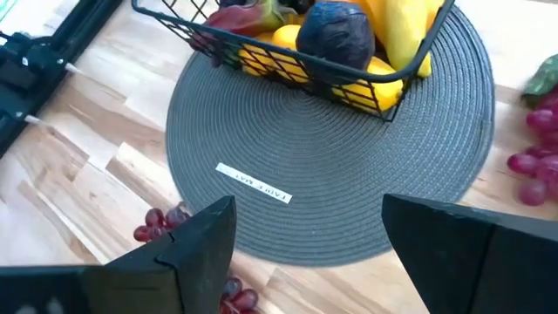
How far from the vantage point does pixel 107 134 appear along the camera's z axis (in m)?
0.409

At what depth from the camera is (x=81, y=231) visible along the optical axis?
1.187 feet

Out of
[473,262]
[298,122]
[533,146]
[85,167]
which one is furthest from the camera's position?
[85,167]

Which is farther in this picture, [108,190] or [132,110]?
[132,110]

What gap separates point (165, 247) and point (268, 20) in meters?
0.266

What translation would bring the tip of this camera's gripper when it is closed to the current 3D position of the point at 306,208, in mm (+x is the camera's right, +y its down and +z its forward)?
(11, 32, 174)

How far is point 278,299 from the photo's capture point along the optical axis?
261 mm

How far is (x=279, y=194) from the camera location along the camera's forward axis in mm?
296

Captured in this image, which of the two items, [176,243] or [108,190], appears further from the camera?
[108,190]

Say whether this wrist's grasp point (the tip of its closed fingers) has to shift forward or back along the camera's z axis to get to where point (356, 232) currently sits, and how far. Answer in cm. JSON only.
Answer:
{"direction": "forward", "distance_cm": 15.2}

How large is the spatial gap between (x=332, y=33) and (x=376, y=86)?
2.37 inches

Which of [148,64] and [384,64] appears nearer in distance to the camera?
[384,64]

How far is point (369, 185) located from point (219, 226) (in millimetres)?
213

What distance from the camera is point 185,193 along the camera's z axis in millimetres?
333

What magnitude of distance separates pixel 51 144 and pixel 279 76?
388mm

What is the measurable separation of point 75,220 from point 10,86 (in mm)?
292

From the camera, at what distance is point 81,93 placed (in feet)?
1.518

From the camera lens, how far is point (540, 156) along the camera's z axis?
0.224 metres

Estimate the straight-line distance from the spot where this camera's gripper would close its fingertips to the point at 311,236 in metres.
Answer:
0.173

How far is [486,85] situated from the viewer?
269mm

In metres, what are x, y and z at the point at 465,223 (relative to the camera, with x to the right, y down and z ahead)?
(0.043, 0.016, 0.068)

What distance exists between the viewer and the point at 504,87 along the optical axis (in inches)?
10.40

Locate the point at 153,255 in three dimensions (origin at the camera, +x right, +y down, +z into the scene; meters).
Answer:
(-0.029, 0.021, 0.061)

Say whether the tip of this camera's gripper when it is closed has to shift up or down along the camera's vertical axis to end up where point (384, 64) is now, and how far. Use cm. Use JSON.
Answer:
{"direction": "up", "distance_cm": 9.9}

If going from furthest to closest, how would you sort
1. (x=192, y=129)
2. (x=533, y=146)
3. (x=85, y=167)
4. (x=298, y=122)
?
(x=85, y=167) → (x=192, y=129) → (x=298, y=122) → (x=533, y=146)

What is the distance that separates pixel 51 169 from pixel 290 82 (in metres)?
0.386

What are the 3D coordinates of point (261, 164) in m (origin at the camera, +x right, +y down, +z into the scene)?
(-0.027, 0.007, 0.315)
